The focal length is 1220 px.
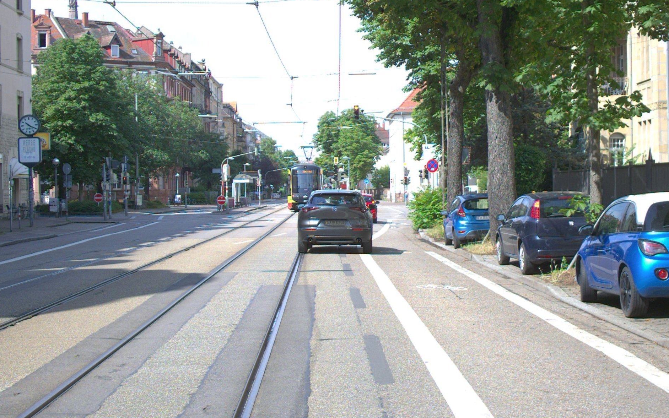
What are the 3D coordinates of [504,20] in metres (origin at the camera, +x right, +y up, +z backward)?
(3.85, 4.26, -27.60)

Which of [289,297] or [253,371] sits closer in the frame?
[253,371]

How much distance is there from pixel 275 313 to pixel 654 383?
628cm

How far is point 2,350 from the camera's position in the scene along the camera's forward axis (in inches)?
455

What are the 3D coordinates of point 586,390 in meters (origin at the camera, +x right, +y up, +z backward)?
(1.95, -1.40, -9.47)

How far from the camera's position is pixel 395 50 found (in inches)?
1949

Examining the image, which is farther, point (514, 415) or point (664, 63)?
point (664, 63)

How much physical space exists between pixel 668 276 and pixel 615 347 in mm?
2322

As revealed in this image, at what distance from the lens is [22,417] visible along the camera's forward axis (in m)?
8.18

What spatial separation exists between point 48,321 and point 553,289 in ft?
26.6

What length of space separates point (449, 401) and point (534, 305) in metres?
8.02

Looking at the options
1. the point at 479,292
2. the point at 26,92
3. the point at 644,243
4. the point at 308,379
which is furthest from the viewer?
the point at 26,92

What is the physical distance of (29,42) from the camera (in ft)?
233

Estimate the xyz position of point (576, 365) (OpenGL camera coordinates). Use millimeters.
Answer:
(2120, -1366, -10684)

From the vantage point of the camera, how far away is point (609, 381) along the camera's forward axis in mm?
9872

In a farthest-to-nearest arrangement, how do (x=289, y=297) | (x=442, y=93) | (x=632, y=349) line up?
(x=442, y=93), (x=289, y=297), (x=632, y=349)

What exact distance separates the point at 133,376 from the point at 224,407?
1.74 meters

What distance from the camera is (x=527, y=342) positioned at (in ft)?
40.6

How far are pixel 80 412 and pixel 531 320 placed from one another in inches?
291

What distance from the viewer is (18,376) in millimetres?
9873

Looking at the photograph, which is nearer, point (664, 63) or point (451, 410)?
point (451, 410)

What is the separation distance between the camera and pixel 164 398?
29.2 ft

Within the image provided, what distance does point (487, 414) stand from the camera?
27.1ft
